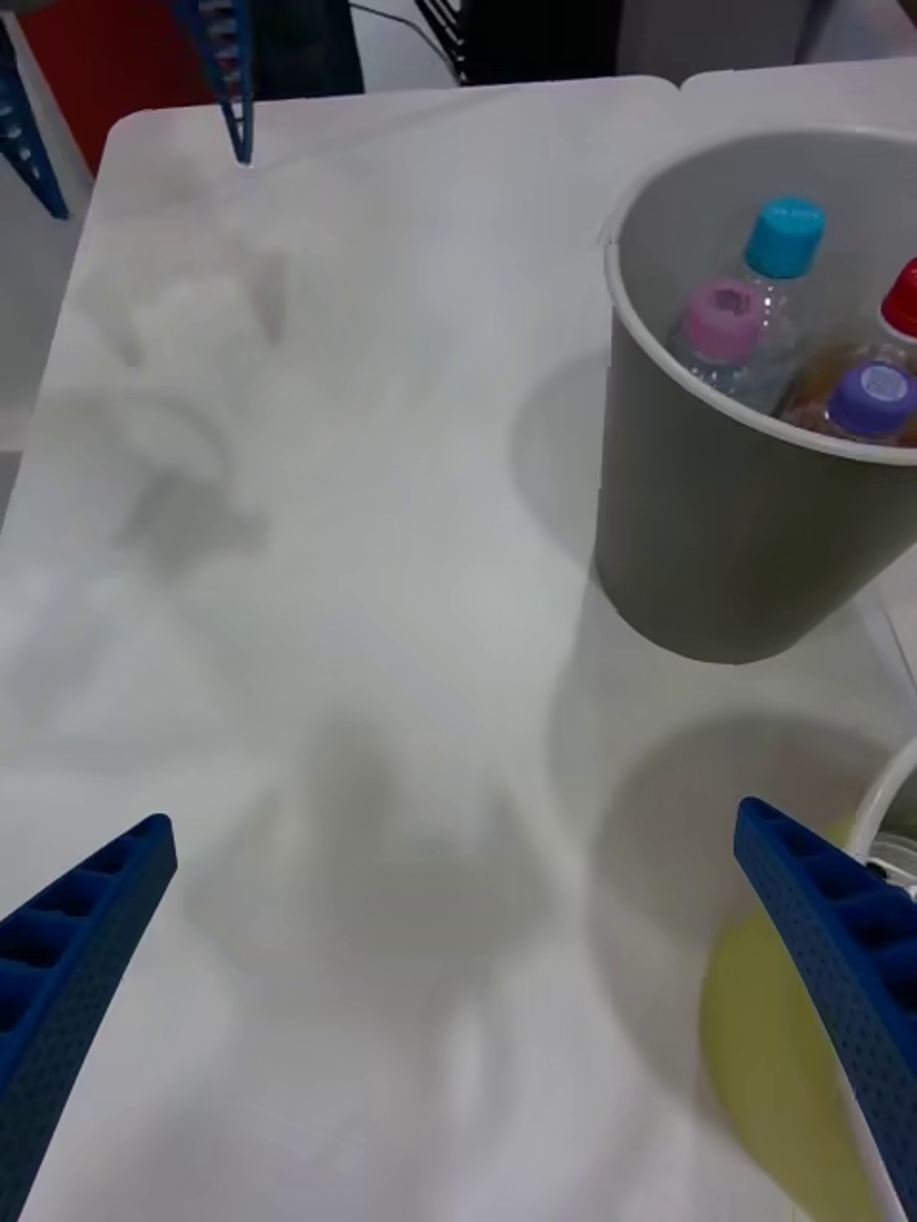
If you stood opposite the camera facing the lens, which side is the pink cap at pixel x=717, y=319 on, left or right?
Left.

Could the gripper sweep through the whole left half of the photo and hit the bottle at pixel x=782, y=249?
No.

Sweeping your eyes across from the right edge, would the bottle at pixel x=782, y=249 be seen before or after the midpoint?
Before.

